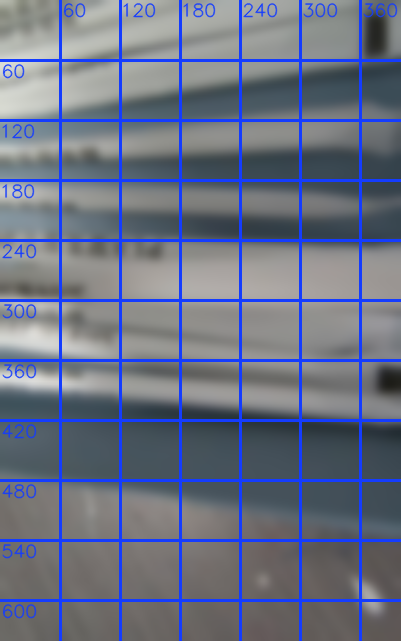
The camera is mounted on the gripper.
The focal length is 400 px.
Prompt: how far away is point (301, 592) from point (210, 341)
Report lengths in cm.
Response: 6.5 centimeters

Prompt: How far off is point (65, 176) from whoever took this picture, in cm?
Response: 11.6 centimeters

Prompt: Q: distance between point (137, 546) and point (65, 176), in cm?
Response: 10.9 centimeters

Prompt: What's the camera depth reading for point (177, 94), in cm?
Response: 10.5 centimeters

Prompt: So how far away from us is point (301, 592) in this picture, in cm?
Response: 10.5 centimeters

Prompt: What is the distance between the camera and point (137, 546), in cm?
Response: 11.8 centimeters

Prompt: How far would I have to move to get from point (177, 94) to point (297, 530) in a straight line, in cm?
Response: 11.7 centimeters

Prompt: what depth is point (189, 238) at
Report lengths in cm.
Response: 10.6 centimeters

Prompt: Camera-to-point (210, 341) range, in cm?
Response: 10.6 centimeters

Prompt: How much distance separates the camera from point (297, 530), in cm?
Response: 10.6 centimeters

